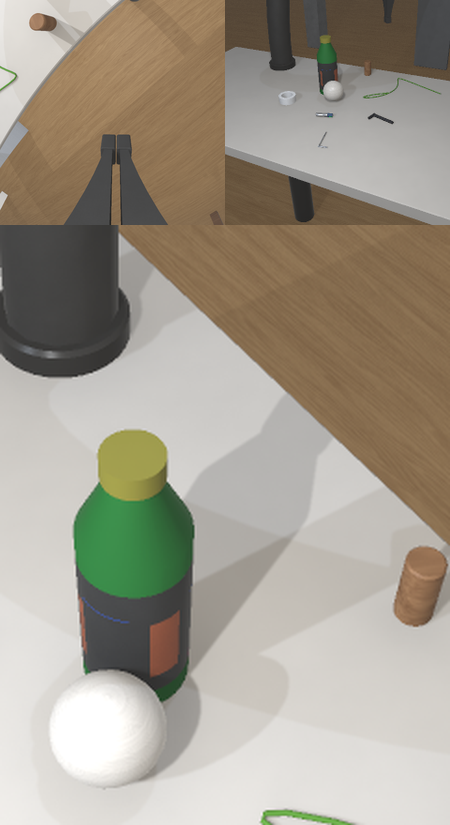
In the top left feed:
Query: Figure out the depth difference between the surface at [29, 158] and the closer cylinder at [42, 22]
[cm]
Result: 110.2 centimetres
Query: Depth reading at the surface at [40, 181] (cm)?
Result: 139.3 centimetres
Query: How far into the scene is the surface at [2, 49], counting from the camera (cm)?
Result: 22.8 centimetres
Query: When you look at this photo, can you tell me which of the two, the surface at [67, 22] or the surface at [71, 182], is positioned farther away from the camera that took it?
Result: The surface at [71, 182]
Query: From where this photo was taken, how far away is the surface at [182, 141] (cm)?
Result: 117.2 centimetres
Query: What is the depth value of the surface at [36, 109] (cm)?
Result: 108.6 centimetres
